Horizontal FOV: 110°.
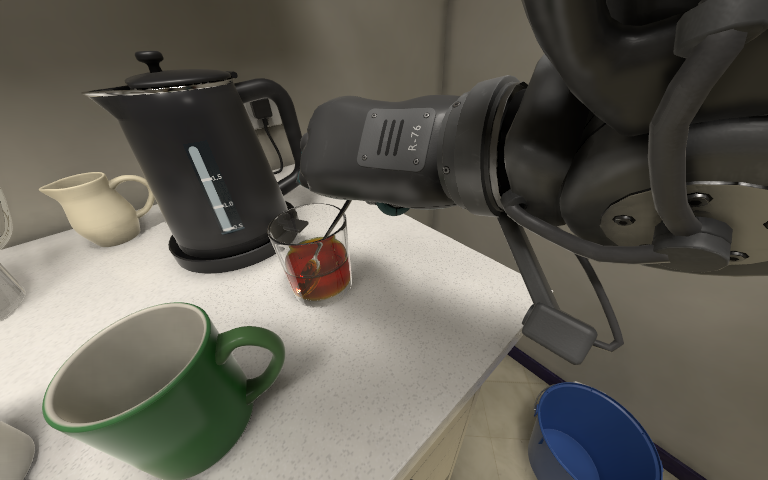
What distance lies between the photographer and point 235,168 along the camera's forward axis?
1.059ft

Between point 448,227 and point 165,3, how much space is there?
1.023 meters

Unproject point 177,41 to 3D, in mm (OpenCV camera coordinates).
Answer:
(-354, -340, 462)

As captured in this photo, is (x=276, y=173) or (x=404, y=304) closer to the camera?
(x=404, y=304)

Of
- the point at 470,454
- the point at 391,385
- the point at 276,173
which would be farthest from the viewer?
the point at 470,454

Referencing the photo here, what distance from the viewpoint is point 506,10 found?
2.262 feet

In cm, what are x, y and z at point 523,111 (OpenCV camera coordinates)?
(5.2, -4.8, 10.1)

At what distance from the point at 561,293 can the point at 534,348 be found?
32.0 cm

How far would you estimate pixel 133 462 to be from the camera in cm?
15.7

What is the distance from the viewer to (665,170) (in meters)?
0.061

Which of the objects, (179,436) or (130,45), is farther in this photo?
(130,45)

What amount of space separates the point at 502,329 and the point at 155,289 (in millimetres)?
414

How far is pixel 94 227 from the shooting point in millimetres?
390

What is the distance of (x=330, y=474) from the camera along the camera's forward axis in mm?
185

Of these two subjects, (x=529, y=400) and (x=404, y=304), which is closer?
(x=404, y=304)

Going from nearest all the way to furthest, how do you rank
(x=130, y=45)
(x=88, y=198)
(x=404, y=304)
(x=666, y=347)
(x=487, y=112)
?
(x=487, y=112)
(x=404, y=304)
(x=88, y=198)
(x=130, y=45)
(x=666, y=347)

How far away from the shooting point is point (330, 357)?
0.836 feet

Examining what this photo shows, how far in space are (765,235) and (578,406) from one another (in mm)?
1107

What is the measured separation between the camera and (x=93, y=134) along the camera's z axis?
44.4 cm

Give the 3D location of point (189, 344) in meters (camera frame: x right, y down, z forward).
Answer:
(-0.154, 0.082, 0.213)

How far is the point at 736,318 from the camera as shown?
0.604 metres

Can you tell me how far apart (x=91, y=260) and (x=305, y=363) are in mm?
394

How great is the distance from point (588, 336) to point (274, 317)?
0.279 m
